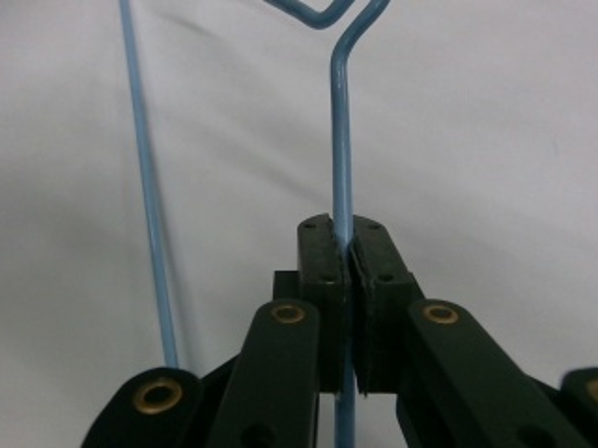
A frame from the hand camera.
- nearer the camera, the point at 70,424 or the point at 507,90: The point at 70,424.
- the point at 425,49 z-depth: 194 millimetres.
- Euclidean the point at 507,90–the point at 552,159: 39 millimetres.
